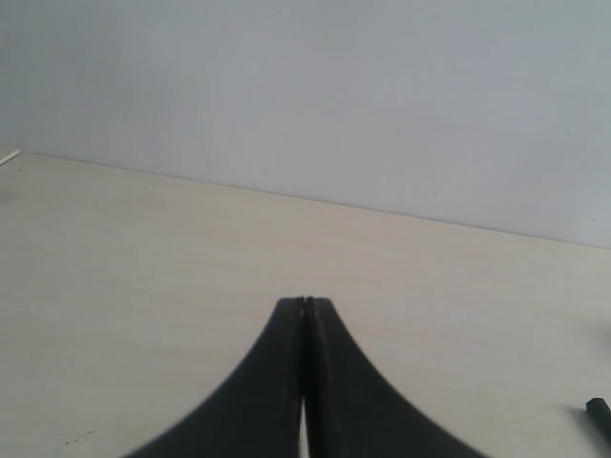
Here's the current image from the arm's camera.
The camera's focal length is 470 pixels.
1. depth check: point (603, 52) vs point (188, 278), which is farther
point (603, 52)
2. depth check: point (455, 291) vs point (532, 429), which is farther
point (455, 291)
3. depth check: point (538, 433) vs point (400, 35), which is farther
point (400, 35)
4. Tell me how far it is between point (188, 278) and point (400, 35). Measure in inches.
15.5
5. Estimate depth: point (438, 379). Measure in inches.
16.2
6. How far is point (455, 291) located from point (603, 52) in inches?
14.3
